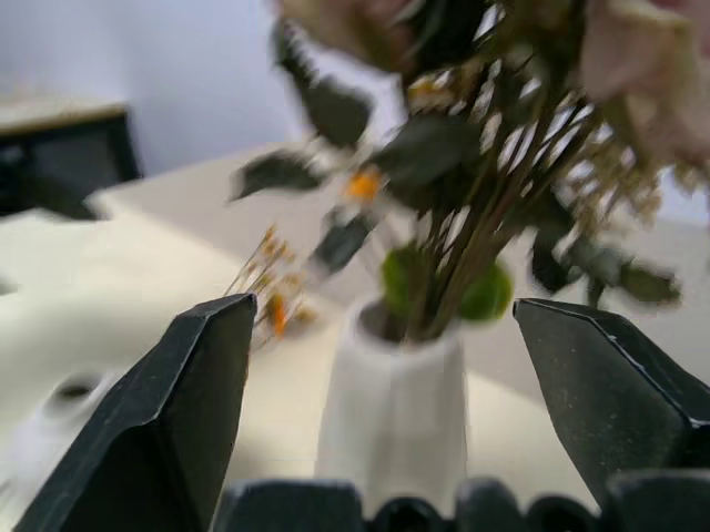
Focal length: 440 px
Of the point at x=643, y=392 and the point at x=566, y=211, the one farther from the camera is the point at x=566, y=211.
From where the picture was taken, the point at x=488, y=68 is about 10 centimeters away.
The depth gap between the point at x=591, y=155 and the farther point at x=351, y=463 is 5 centimeters.
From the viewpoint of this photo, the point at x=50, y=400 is 19 centimeters away.
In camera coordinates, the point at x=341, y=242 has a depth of 13 centimeters.
